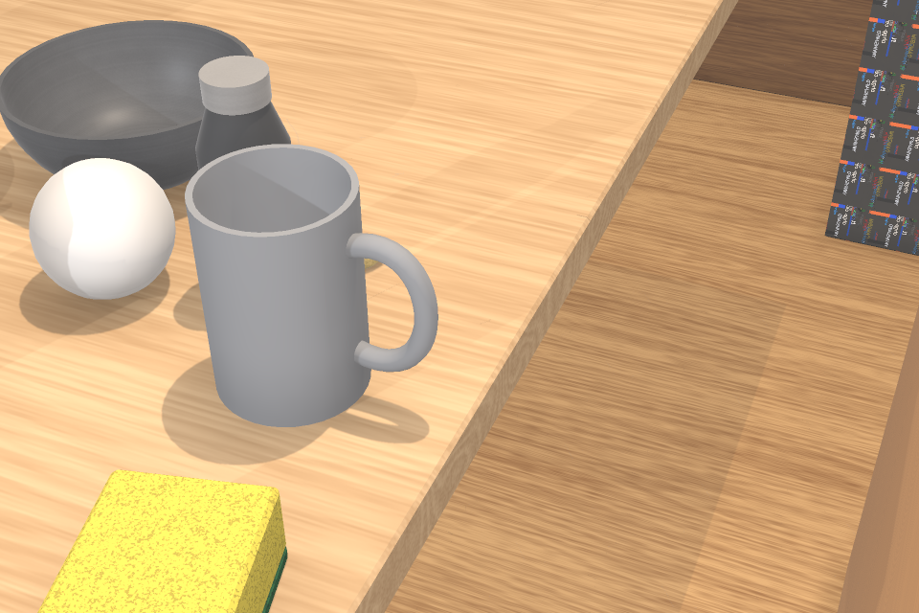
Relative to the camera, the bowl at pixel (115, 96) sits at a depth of 729 mm.
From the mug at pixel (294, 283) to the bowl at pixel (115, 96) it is 298 mm.
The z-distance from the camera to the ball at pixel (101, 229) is 562 mm.
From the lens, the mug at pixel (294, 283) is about 489 mm away.
